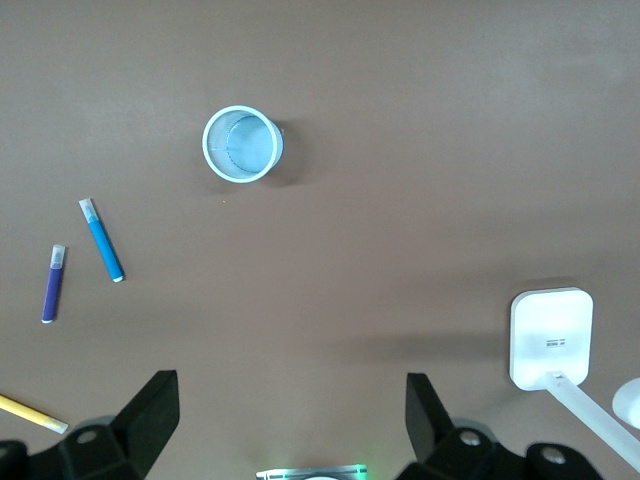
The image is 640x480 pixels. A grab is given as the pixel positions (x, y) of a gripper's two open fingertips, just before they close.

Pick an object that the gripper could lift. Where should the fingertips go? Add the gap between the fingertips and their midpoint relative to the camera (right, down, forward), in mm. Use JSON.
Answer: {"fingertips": [[248, 134], [254, 89]], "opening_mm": 54, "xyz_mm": [-88, -161, 480]}

